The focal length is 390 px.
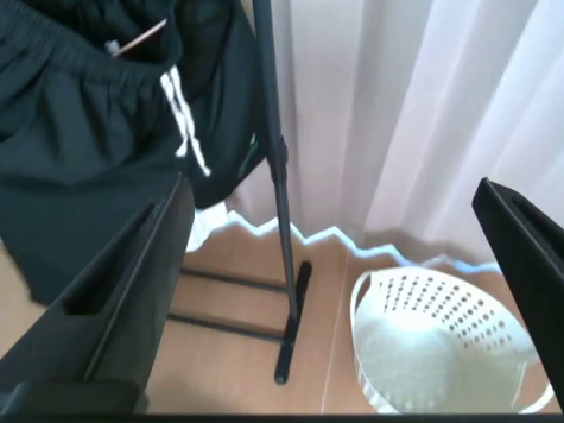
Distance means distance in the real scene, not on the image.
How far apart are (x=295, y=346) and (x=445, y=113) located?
815mm

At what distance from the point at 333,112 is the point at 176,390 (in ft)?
2.991

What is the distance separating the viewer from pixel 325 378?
3.766 feet

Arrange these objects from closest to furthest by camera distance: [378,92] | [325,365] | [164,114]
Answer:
[164,114]
[378,92]
[325,365]

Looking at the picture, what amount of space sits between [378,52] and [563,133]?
1.346 feet

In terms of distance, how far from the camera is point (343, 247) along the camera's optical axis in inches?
54.00

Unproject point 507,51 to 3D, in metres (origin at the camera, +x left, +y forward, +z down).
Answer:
(-0.385, 0.620, -0.273)

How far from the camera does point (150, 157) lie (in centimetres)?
56.8

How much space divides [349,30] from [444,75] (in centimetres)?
20.1

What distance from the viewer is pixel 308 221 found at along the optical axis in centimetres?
137.3

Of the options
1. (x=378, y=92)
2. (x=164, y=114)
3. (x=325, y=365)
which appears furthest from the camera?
(x=325, y=365)

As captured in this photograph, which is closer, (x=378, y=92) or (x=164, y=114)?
(x=164, y=114)

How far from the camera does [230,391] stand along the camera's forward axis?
113.7 cm

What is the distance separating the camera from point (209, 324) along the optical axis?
1.242 m

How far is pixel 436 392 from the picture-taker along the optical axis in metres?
1.071

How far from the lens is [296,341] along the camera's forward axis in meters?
1.207

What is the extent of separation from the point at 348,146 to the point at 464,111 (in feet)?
0.968

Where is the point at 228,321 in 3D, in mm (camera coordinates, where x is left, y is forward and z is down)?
(170, 1249, 356)

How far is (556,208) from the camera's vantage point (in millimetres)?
904

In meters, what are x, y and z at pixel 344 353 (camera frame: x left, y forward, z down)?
(-0.199, 1.182, 0.445)

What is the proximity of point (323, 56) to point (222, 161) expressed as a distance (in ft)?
1.071

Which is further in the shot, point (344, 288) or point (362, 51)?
point (344, 288)

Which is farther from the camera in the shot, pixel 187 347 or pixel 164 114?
pixel 187 347
